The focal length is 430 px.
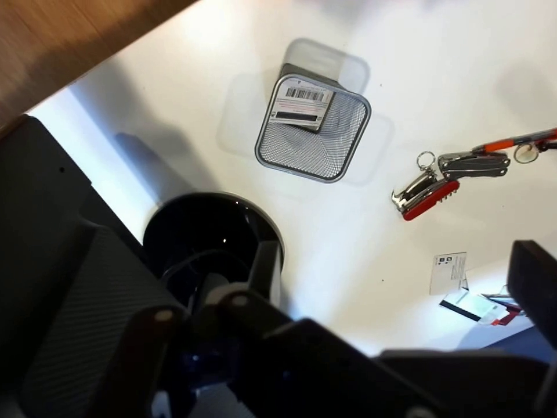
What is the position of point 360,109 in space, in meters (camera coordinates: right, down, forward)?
(0.095, -0.114, 0.483)

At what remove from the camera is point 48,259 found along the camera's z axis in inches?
12.90

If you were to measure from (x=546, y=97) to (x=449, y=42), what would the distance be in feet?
0.52

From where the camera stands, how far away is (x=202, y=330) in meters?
0.11

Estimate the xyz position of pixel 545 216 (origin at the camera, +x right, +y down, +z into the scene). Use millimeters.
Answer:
(406, 12, 618)

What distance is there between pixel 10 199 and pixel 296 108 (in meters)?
0.30

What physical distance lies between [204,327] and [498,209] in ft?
1.99

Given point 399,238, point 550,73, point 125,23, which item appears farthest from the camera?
point 125,23

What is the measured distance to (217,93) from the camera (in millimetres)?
511

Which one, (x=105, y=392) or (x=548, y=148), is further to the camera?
(x=548, y=148)

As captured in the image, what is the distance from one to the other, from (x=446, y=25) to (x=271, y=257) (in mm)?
444

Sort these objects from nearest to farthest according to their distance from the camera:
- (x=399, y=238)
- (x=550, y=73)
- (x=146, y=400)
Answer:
(x=146, y=400) → (x=550, y=73) → (x=399, y=238)

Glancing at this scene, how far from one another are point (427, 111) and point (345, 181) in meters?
0.14

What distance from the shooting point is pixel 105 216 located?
442mm

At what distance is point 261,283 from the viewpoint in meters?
0.13

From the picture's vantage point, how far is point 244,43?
1.582ft

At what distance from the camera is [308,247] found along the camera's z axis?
25.05 inches

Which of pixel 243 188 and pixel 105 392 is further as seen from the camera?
pixel 243 188

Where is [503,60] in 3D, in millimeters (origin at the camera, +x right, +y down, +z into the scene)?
(271, -180, 495)

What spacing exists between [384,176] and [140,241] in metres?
0.35

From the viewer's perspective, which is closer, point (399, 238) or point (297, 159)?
point (297, 159)

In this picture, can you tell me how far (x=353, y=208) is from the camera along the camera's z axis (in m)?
0.60

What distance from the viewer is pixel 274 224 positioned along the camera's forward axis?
0.61 metres
